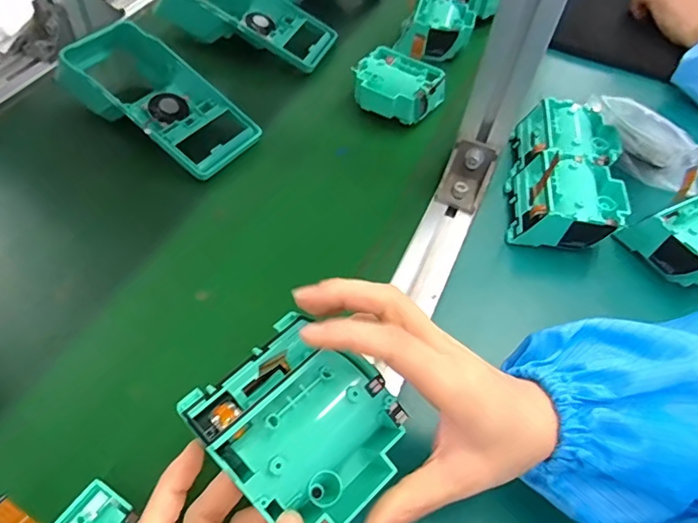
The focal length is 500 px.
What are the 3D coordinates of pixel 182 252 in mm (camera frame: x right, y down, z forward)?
(-161, -7, 476)

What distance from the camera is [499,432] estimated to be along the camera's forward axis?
0.214 m

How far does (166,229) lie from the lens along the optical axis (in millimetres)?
471

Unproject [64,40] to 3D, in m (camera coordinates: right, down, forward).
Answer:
(-0.298, -0.228, 0.531)

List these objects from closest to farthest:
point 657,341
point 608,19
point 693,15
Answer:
point 657,341 < point 693,15 < point 608,19

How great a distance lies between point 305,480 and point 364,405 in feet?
0.129

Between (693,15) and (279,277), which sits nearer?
(279,277)

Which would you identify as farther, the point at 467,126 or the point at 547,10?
the point at 467,126

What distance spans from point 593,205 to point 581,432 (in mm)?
215

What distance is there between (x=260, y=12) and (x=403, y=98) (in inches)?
8.64

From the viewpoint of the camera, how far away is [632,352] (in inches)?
10.30

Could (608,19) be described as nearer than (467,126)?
No

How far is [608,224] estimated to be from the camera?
0.376 m

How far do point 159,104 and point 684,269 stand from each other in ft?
1.460

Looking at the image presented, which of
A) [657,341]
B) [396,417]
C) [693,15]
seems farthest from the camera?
[693,15]

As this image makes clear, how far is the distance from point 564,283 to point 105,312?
0.390 m

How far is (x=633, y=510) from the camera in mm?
236

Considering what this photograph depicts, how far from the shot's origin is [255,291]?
0.494 metres

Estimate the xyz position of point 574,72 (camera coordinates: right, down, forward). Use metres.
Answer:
(0.253, -0.211, 0.598)

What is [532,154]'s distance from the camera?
1.456 feet

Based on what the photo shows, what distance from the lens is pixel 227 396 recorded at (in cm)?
21.2

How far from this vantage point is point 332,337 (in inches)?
7.78

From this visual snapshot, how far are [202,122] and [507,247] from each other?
0.287 m
